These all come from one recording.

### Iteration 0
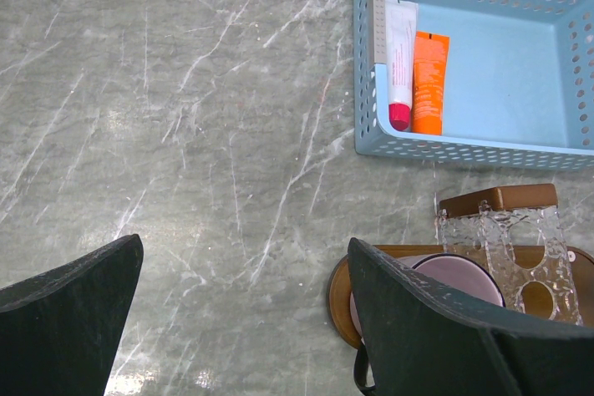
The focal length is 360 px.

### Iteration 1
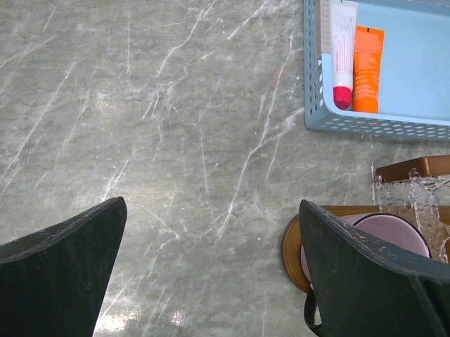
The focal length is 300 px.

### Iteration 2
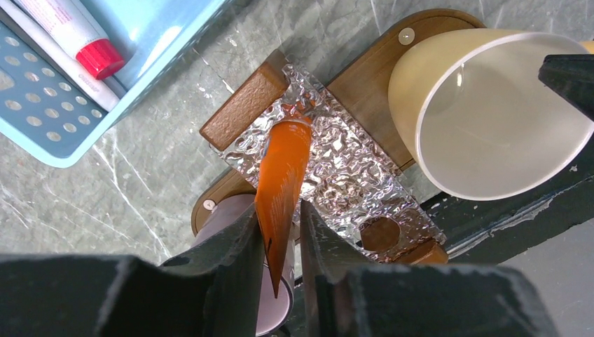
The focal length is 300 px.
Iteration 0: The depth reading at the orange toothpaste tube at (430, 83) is 37.9 cm.
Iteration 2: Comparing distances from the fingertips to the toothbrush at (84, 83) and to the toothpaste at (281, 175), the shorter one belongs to the toothpaste.

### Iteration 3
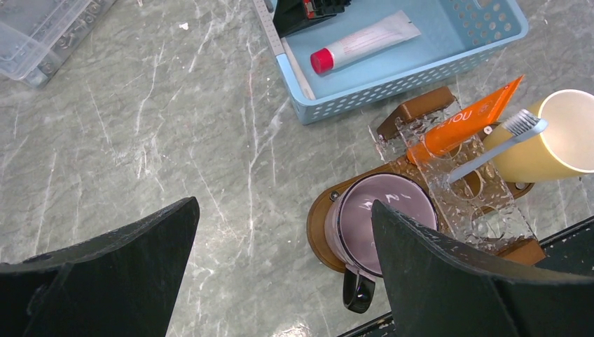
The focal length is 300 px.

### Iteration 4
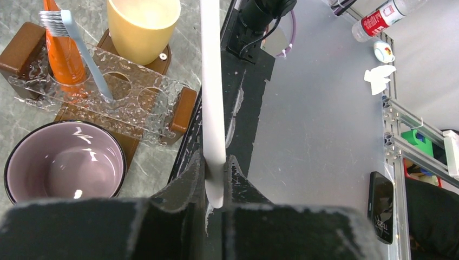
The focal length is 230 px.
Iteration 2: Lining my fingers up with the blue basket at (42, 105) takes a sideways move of 18.0 cm to the left.
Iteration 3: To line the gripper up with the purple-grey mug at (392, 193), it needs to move 9.9 cm to the right.
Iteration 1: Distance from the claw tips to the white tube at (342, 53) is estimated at 32.3 cm.
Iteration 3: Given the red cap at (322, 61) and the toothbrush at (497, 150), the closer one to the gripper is the toothbrush.
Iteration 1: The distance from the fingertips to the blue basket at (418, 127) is 29.3 cm.
